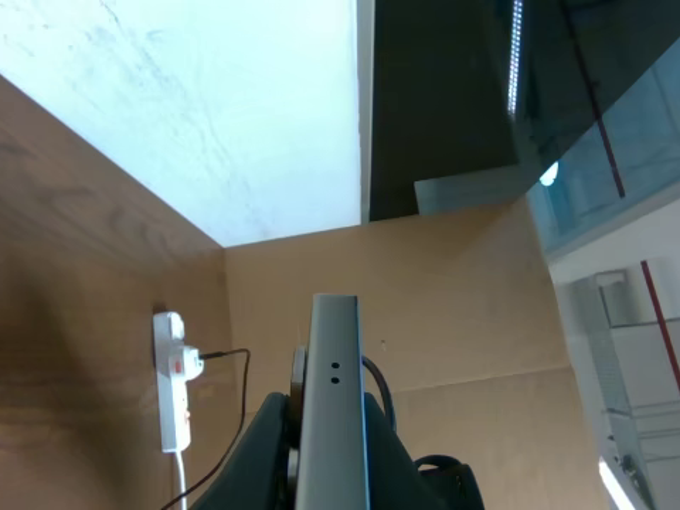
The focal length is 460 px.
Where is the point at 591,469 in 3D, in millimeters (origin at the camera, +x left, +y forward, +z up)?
(-529, 979, -453)

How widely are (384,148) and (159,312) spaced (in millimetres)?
473

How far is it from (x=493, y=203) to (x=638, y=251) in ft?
5.739

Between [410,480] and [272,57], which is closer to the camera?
[410,480]

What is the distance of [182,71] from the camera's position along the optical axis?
48.1 centimetres

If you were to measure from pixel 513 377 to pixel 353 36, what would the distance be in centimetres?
83.2

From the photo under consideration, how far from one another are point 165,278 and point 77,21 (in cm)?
46.3

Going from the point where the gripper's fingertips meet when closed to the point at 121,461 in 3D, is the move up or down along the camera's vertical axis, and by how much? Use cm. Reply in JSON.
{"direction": "down", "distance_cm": 21.8}

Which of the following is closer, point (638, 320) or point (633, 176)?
point (633, 176)

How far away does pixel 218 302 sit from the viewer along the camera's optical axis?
1.071m

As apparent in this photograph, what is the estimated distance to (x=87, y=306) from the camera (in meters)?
0.530

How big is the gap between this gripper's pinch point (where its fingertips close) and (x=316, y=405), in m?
0.034

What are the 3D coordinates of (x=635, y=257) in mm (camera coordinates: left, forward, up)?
(-1574, 2494, -12)

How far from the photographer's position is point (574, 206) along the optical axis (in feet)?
10.085

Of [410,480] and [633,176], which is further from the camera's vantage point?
[633,176]

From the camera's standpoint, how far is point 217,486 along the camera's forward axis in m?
0.059

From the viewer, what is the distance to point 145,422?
624 millimetres

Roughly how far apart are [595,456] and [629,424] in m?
2.356

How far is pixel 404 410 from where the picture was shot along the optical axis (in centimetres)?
104.0

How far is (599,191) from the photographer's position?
112.90 inches

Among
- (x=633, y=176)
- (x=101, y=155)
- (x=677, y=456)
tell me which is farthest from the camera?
(x=677, y=456)

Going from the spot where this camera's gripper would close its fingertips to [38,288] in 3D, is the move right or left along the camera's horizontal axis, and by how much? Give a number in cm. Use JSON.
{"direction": "left", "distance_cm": 29.9}

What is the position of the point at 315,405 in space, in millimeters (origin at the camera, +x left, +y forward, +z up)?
(3, 63, -21)

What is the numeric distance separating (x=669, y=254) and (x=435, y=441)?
2.195 meters

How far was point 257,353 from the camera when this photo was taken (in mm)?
1111

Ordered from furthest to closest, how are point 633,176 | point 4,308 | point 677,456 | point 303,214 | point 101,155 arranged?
point 677,456
point 633,176
point 303,214
point 101,155
point 4,308

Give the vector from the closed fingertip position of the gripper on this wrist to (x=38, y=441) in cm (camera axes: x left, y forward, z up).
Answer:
(27.7, 32.0, -14.0)
